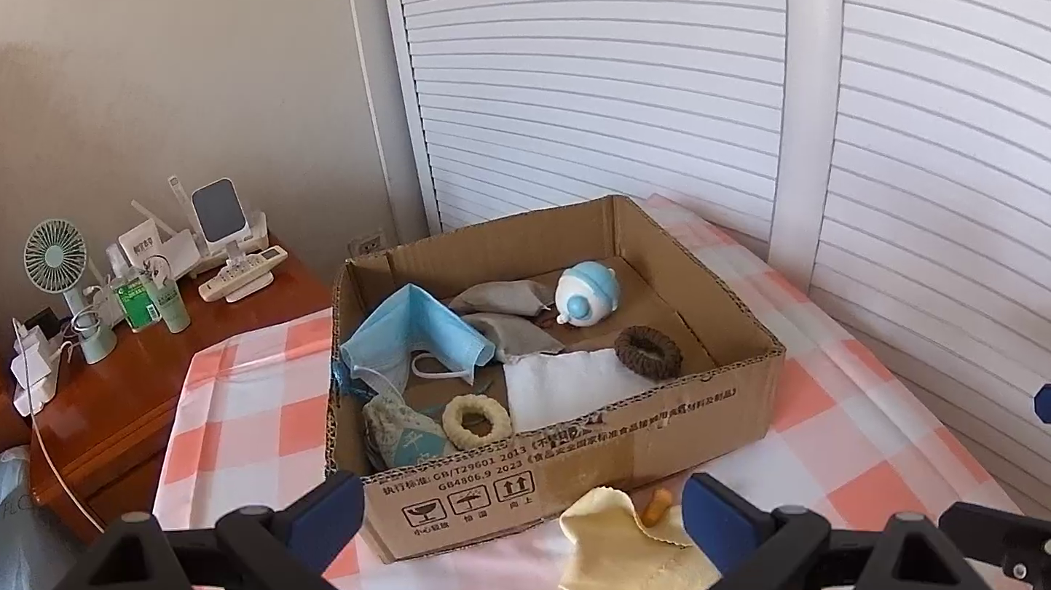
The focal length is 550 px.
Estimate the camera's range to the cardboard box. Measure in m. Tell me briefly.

It's roughly 0.273 m from the lens.

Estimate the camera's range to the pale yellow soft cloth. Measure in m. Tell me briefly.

It's roughly 0.255 m from the lens.

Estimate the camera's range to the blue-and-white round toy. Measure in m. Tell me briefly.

It's roughly 0.395 m from the lens.

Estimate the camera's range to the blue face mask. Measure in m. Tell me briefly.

It's roughly 0.389 m from the lens.

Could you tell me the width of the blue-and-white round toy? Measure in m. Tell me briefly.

0.048 m, roughly.

